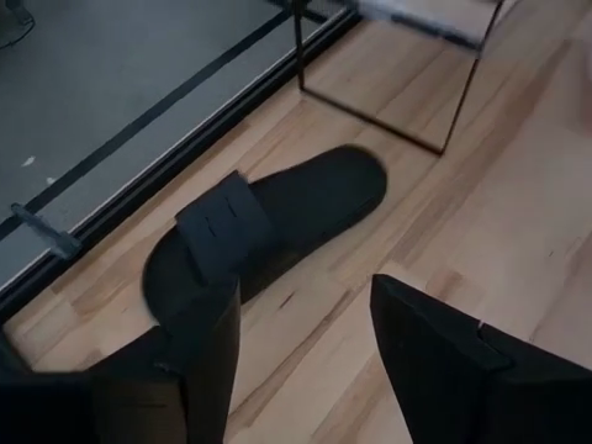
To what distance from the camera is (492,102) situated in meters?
0.505

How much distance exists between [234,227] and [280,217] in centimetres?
6.0

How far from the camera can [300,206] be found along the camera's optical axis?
40.6 centimetres

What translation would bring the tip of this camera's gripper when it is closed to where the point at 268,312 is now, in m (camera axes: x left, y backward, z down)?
(0.030, -0.269, 0.066)

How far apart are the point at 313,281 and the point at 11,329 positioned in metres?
0.306

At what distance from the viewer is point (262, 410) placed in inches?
13.16

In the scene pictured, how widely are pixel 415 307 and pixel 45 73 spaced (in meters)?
2.424

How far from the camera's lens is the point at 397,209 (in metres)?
0.432

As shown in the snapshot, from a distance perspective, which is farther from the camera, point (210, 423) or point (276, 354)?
point (276, 354)

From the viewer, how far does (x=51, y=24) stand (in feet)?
7.192

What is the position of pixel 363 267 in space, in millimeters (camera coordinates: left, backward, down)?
(-66, -400, 45)

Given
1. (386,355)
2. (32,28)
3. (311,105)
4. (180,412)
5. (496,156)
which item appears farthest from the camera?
(32,28)

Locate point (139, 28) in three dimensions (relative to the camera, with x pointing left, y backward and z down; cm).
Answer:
(85.1, -211.7, -105.1)

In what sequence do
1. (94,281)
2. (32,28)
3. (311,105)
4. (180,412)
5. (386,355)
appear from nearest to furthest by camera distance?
(180,412), (386,355), (94,281), (311,105), (32,28)

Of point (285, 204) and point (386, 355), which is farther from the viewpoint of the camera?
point (285, 204)

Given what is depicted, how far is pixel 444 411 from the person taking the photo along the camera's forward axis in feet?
0.236

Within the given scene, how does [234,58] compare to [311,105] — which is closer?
[311,105]

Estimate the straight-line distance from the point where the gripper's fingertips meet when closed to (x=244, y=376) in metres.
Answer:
0.271

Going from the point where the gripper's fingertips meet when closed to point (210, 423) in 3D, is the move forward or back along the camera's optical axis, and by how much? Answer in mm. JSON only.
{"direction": "back", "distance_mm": 37}

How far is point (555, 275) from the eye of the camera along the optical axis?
15.18 inches

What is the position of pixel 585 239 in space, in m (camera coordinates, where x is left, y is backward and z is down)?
(-0.281, -0.404, 0.018)

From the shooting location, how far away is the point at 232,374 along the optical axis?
0.092 meters

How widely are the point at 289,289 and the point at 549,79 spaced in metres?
0.428

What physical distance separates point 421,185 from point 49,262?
1.327ft

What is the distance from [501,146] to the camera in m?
0.469

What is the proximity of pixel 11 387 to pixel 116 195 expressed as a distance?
0.449 meters

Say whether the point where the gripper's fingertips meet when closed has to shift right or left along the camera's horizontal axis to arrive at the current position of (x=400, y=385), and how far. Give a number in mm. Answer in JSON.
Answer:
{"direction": "right", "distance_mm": 20}
